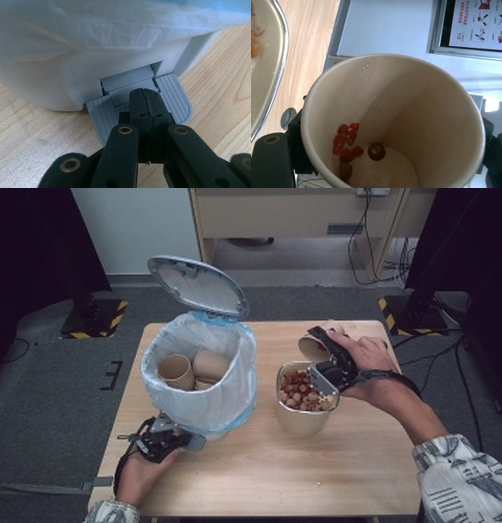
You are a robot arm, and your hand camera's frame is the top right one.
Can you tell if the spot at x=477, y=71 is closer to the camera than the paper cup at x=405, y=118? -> nope
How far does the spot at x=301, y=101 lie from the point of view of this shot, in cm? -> 38.8cm
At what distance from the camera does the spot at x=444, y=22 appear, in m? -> 1.444m
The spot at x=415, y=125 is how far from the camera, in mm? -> 121mm
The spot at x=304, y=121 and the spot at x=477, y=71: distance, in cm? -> 154.4cm
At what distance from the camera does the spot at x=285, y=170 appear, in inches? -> 2.0in
